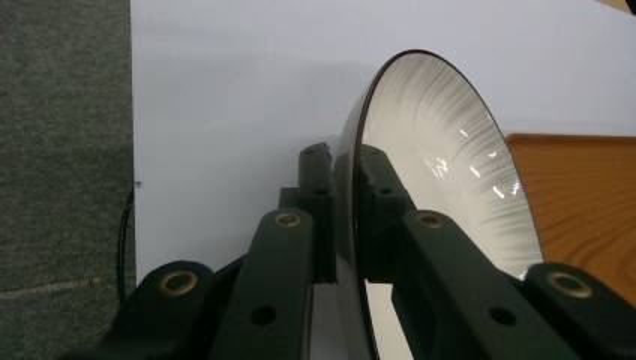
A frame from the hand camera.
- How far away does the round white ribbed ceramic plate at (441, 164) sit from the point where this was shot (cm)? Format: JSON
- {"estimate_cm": 20.0}
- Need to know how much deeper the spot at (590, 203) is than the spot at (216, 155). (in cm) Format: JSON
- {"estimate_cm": 12.0}
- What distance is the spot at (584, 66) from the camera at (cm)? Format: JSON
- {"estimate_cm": 37.2}
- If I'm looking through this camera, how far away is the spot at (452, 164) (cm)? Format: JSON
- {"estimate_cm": 20.1}
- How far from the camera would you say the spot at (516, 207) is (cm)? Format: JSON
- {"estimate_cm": 19.8}
